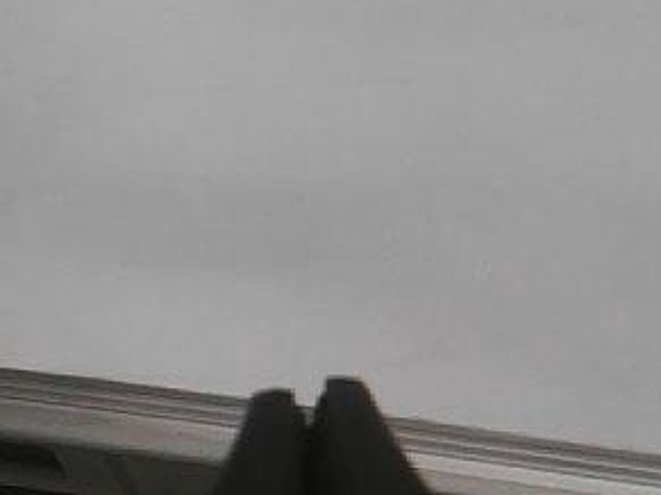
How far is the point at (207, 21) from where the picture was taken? 26.8 cm.
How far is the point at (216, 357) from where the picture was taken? 29.9 cm.
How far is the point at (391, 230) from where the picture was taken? 27.5 cm.
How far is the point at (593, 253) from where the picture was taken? 26.4 cm.
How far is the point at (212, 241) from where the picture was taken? 28.8 cm.
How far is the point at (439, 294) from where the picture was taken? 27.7 cm.
